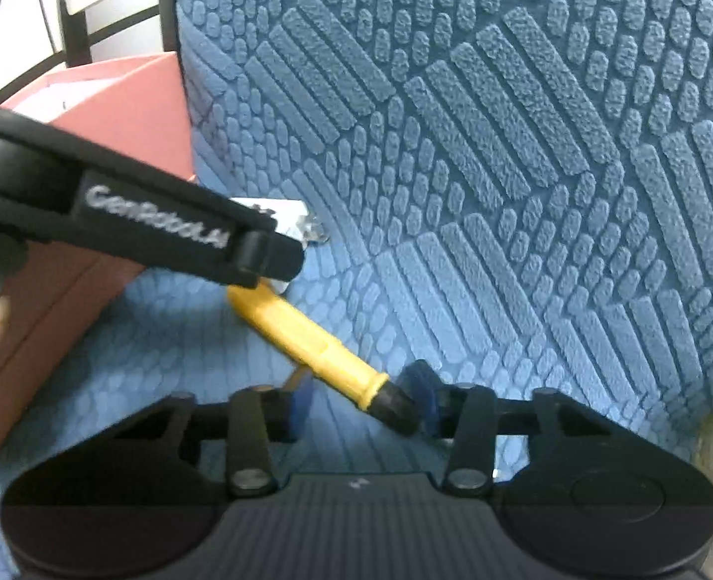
### Along the viewing direction, how far away is the screwdriver at (315, 347)?
roughly 14.4 cm

### Figure out whether the spot at pixel (332, 264) or the spot at pixel (107, 231) is nearer the camera.
the spot at pixel (107, 231)

### Tell me how far into the scene the spot at pixel (49, 371) sits, measured from the camera.
roughly 13.9 cm

